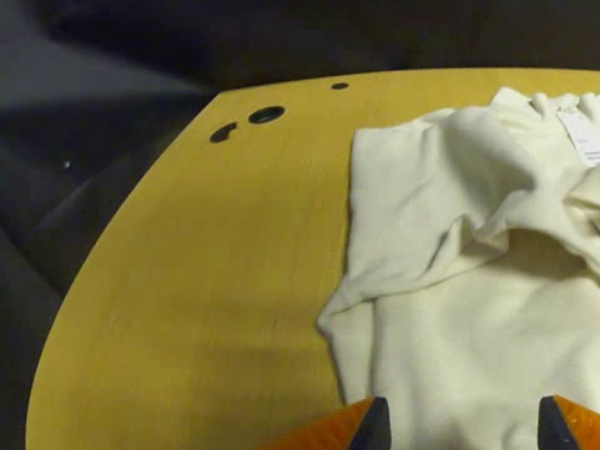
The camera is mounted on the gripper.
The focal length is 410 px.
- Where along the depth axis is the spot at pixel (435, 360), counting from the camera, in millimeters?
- 196 mm
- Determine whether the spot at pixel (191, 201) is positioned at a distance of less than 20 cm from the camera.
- no
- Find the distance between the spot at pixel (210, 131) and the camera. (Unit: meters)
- 0.56 m
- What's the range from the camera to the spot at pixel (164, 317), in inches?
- 12 in
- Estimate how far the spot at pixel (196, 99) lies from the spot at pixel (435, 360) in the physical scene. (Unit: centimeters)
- 64 cm
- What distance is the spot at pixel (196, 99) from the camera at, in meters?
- 0.67 m
